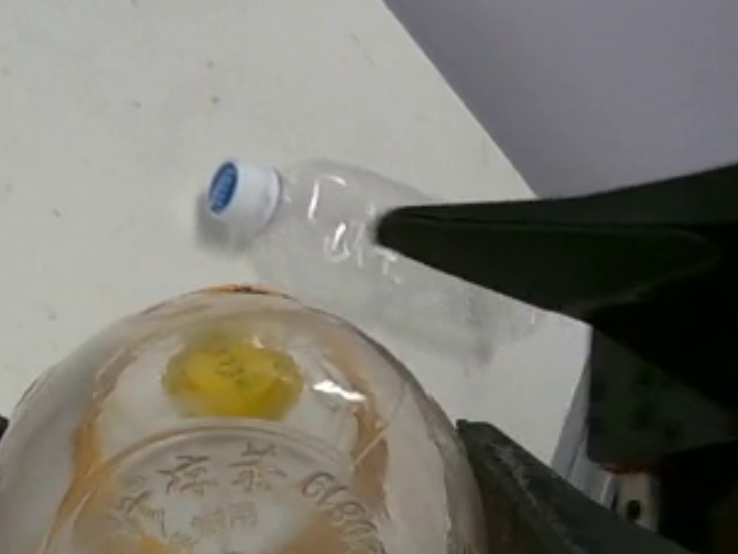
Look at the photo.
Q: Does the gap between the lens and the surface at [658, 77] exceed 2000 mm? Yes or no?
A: No
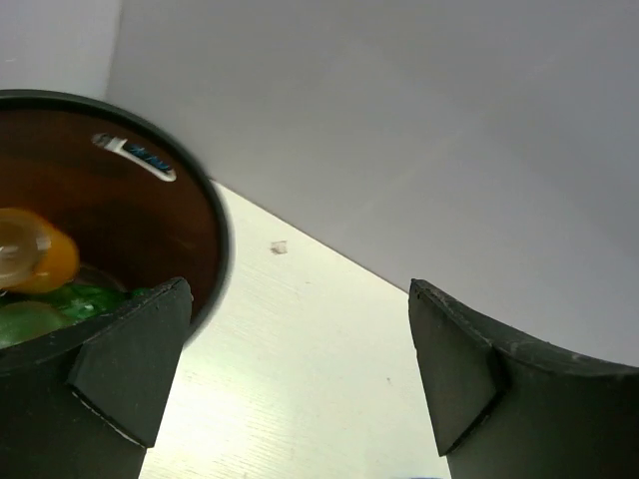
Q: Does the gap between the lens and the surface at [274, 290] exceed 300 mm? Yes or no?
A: Yes
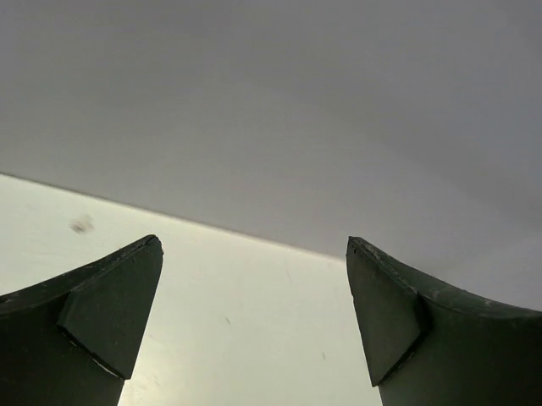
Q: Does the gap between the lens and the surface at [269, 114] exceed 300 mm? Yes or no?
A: Yes
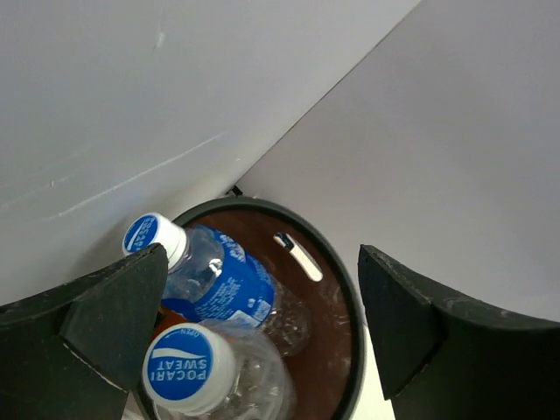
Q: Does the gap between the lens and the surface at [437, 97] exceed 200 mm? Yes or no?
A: Yes
